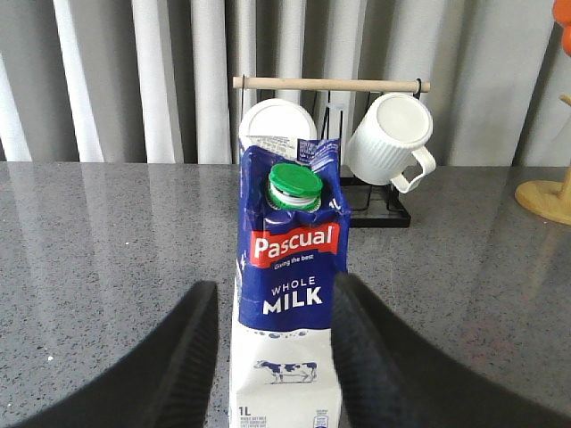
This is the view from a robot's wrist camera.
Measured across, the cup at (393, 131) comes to 9.7 cm.
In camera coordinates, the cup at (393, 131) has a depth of 49.0 cm.
